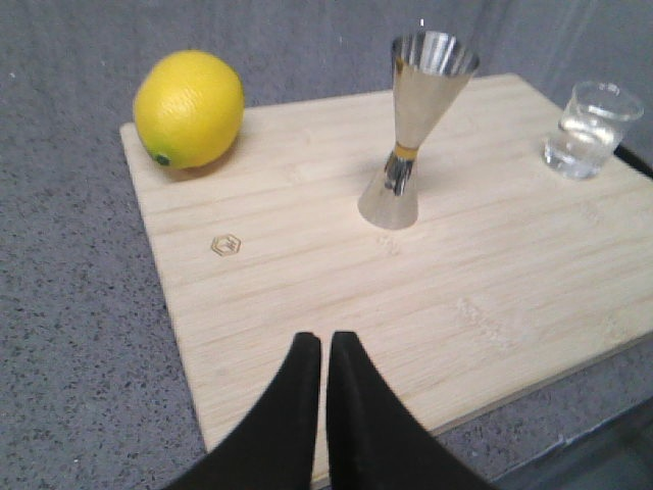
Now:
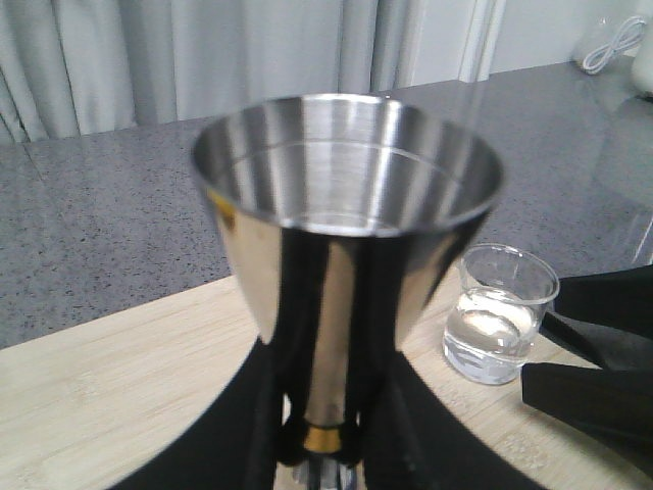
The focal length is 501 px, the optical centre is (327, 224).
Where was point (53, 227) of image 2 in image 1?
[253, 40]
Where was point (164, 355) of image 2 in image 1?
[353, 128]
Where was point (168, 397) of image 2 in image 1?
[359, 150]
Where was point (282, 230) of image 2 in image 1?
moved
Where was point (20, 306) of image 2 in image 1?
[247, 89]
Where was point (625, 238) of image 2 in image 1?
out of view
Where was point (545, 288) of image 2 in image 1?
[632, 112]
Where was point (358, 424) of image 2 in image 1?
on the gripper
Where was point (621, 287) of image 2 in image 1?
out of view
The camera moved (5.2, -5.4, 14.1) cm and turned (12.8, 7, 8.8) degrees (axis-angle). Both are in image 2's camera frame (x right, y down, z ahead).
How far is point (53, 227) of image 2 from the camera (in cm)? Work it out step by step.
Match in image 1: (253, 40)
Lens distortion: small
With the camera's turn undone = (253, 40) rotated by (-12.8, -7, -8.8) degrees = (176, 173)
Shift in x = 176 - 53 = 123 px
Pixels from centre = 176 - 327 = -151 px
Depth = (focal length * move right - pixels from centre * move ahead) / shift = (501 * 5.2 - (-151) * 14.1) / 123 = (2605.2 - (-2129.1)) / 123 = 4734.3 / 123 = 38.5 cm
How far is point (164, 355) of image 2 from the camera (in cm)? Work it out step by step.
Match in image 1: (353, 128)
Lens distortion: small
With the camera's turn undone = (353, 128) rotated by (-12.8, -7, -8.8) degrees = (286, 243)
Shift in x = 286 - 164 = 122 px
Pixels from centre = 286 - 327 = -41 px
Depth = (focal length * move right - pixels from centre * move ahead) / shift = (501 * 5.2 - (-41) * 14.1) / 122 = (2605.2 - (-578.1)) / 122 = 3183.3 / 122 = 26.1 cm
